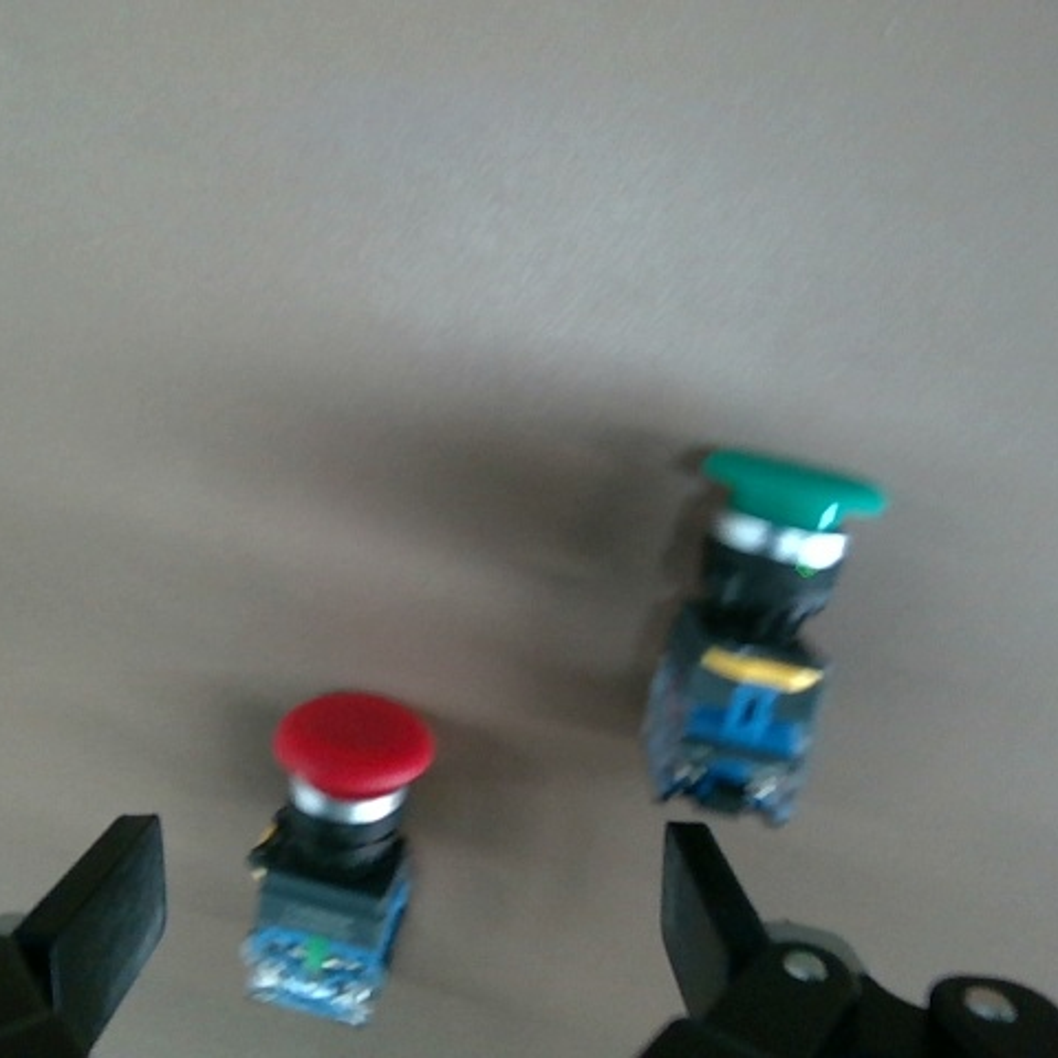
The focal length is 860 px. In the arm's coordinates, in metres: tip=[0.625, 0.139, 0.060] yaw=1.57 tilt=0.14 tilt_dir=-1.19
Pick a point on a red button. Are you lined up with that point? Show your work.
Red button: at (355, 743)
Spot straight below the gripper: (466, 714)
Error right in the image ≈ -0.024 m
Error up in the image ≈ 0.000 m
Image right, in the arm's axes = (cos(yaw), sin(yaw)) = (cos(1.57), sin(1.57)) = (0.001, 1.000)
Image up, in the arm's axes = (-sin(yaw), cos(yaw)) = (-1.000, 0.001)
Move = error right · image right + error up · image up = -0.024 · (0.001, 1.000) + 0.000 · (-1.000, 0.001) = (0.000, -0.024) m
Goal = tip + move = (0.625, 0.139) + (0.000, -0.024) = (0.625, 0.115) m
Distance to move = √(0.000² + (-0.024)²) = 0.024 m
Lined up (within 0.02 m)? 0.024 ≥ 0.02, so no
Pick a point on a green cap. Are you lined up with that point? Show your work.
Green cap: at (772, 490)
Spot straight below the gripper: (466, 714)
Error right in the image ≈ 0.070 m
Error up in the image ≈ 0.064 m
Image right, in the arm's axes = (cos(yaw), sin(yaw)) = (cos(1.57), sin(1.57)) = (0.001, 1.000)
Image up, in the arm's axes = (-sin(yaw), cos(yaw)) = (-1.000, 0.001)
Move = error right · image right + error up · image up = 0.070 · (0.001, 1.000) + 0.064 · (-1.000, 0.001) = (-0.064, 0.070) m
Goal = tip + move = (0.625, 0.139) + (-0.064, 0.070) = (0.561, 0.209) m
Distance to move = √((-0.064)² + 0.070²) = 0.095 m
Lined up (within 0.02 m)? 0.095 ≥ 0.02, so no
